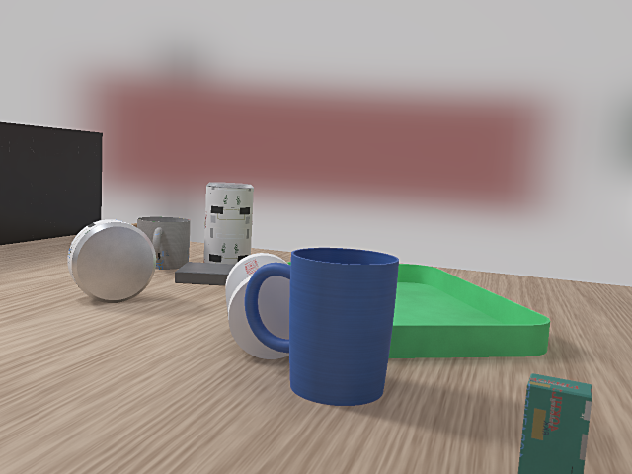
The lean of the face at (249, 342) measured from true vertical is 0 deg.
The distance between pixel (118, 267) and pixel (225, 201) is 0.228 m.
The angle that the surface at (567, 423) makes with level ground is 90 deg.
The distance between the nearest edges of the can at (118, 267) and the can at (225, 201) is 0.169 m.
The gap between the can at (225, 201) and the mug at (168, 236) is 0.022 m.
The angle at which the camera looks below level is 7 deg.
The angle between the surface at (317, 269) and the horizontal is 90 deg.
